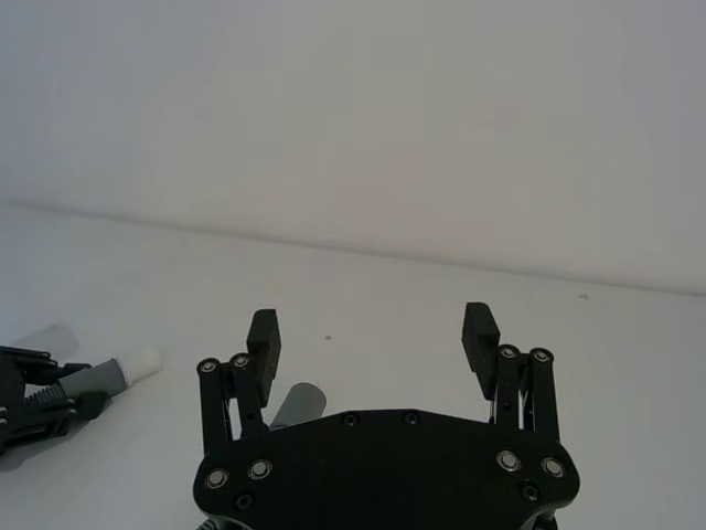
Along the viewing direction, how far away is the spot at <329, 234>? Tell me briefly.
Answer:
Roughly 51.3 cm.
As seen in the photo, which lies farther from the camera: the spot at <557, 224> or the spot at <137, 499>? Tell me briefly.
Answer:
I think the spot at <557, 224>.
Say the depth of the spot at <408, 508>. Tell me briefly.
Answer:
Somewhere near 9.7 cm.
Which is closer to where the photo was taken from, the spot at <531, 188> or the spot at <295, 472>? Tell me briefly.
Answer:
The spot at <295, 472> is in front.
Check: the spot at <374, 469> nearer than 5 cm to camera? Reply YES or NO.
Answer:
NO
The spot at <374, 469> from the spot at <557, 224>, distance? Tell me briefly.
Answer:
It's about 41.2 cm.
